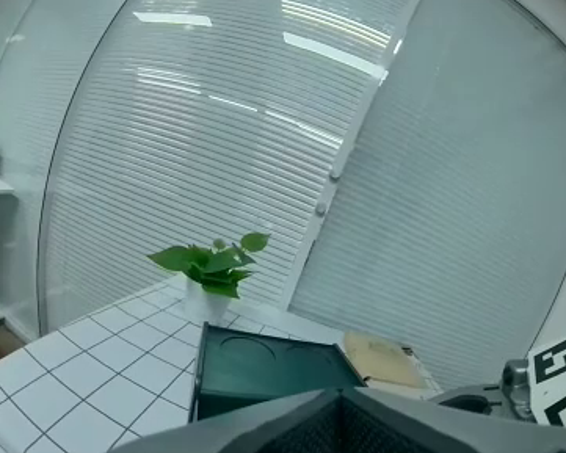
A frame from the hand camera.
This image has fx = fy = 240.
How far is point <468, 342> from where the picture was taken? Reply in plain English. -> Maybe 64.4 cm.
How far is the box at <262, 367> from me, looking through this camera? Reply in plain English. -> 30.1 cm, roughly.
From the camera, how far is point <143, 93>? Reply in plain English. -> Roughly 78.7 cm.
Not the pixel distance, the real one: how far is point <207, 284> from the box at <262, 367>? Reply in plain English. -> Roughly 20.2 cm.
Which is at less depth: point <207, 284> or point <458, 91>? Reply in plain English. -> Point <207, 284> is closer.
